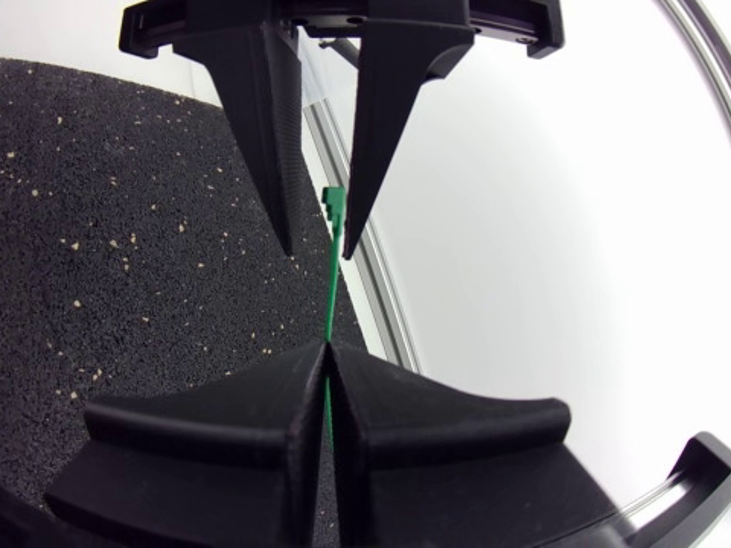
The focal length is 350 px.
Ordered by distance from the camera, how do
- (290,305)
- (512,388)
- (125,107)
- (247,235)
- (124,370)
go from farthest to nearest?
1. (512,388)
2. (290,305)
3. (247,235)
4. (125,107)
5. (124,370)

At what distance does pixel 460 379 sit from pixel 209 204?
483 millimetres

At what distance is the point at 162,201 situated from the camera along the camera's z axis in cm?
24.9

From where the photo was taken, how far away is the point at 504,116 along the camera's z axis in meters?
0.479

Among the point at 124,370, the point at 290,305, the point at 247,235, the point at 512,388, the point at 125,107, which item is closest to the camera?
the point at 124,370

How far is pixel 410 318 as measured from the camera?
59.2cm

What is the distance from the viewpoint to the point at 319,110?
1.862ft

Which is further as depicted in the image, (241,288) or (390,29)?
(241,288)

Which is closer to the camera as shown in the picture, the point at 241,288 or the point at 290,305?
the point at 241,288

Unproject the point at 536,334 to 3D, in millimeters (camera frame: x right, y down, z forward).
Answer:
(278, 99, 507)

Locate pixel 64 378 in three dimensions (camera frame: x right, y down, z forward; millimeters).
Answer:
(-177, 67, 142)

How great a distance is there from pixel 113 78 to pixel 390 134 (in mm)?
298

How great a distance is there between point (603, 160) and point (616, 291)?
203 mm

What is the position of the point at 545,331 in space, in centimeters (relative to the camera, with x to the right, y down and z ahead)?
(29.2, 9.4, 50.1)

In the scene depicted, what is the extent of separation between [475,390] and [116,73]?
0.672 metres

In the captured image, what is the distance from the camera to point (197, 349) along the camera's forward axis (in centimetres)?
24.4

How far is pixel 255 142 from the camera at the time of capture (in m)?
0.094

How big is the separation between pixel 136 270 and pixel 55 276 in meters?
0.066

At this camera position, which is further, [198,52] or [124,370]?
[124,370]

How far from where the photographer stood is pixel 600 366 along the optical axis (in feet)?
1.524

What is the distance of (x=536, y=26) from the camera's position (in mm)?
85

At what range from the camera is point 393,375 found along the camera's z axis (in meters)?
0.071

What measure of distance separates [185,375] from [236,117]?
0.208 m
